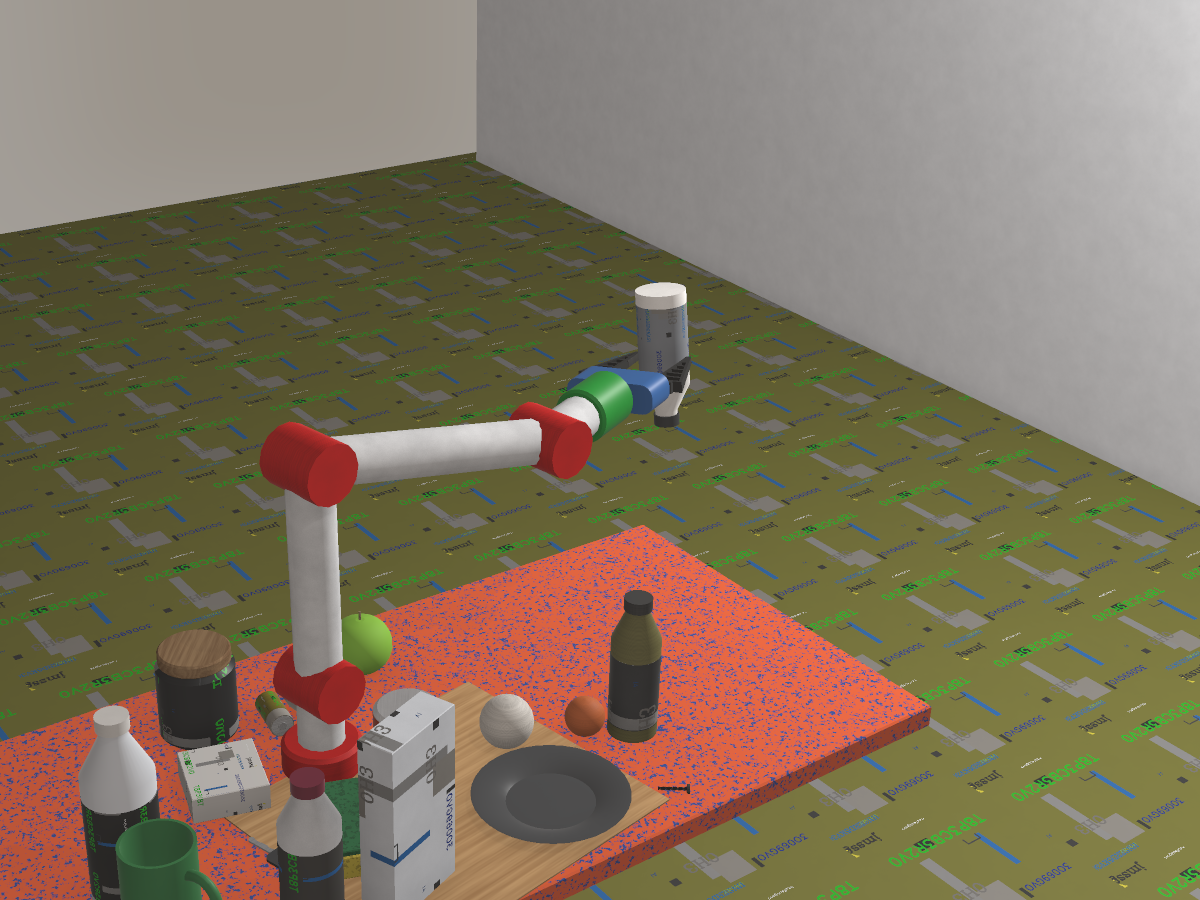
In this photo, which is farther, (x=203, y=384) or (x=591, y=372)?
(x=203, y=384)

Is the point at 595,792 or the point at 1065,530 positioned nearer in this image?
the point at 595,792

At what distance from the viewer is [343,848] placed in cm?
161.2

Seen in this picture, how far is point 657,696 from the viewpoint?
1.83 metres

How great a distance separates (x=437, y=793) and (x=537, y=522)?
2.64 m

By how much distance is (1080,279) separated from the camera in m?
4.56

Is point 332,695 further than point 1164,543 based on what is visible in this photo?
No

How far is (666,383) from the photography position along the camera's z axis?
191.3cm

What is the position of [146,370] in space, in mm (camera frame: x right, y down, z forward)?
(-1284, -225, 4941)

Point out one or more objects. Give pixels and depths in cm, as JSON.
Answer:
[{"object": "bottle", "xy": [662, 339], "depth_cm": 198.4}]

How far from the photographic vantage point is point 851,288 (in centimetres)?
529.1

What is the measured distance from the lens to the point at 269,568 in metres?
3.96

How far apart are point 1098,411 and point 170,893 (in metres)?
3.58

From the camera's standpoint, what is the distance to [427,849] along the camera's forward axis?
1.58 meters

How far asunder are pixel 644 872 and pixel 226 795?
1494mm

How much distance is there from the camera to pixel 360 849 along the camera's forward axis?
5.099ft

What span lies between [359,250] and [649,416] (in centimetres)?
158.8

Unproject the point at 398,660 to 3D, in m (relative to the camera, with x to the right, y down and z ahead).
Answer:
(-0.227, 0.237, 1.964)
